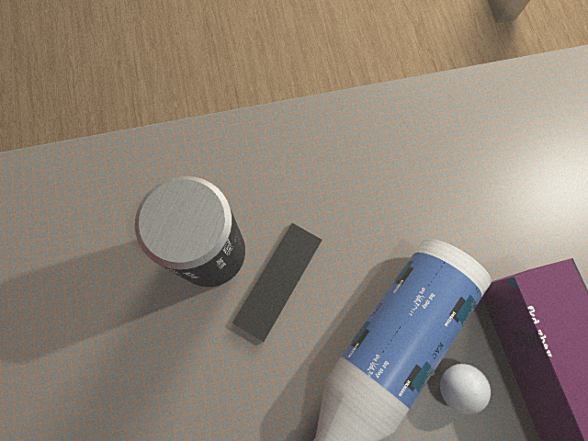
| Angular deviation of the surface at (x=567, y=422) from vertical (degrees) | 0 |
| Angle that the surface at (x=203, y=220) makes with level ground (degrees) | 0 |
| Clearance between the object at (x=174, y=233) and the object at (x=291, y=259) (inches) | 0.8 |
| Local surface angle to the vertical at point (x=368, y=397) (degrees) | 83 |
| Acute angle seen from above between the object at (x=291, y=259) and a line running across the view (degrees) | 60 |
